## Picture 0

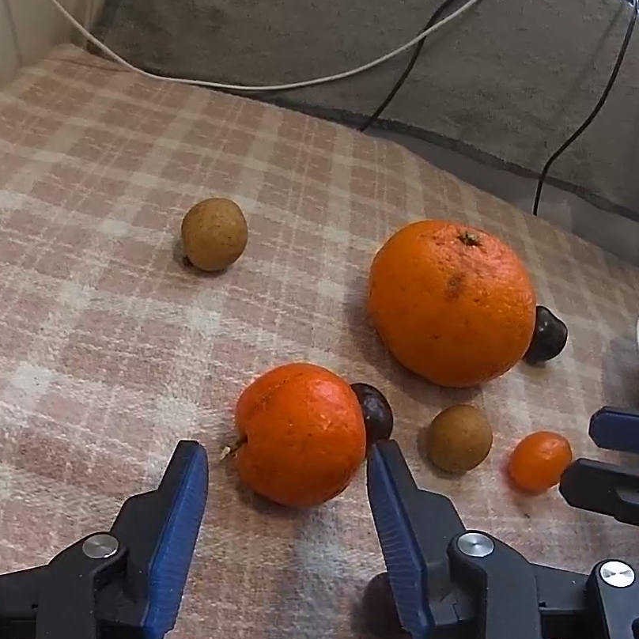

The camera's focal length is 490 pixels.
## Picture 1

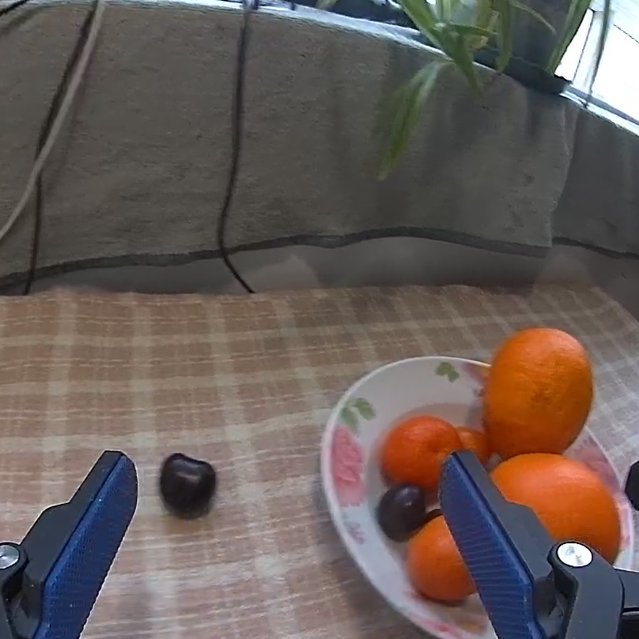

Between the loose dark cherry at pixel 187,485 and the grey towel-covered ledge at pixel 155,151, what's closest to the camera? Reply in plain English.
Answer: The loose dark cherry, I think.
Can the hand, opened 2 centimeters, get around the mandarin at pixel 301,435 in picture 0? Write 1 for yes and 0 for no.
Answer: 0
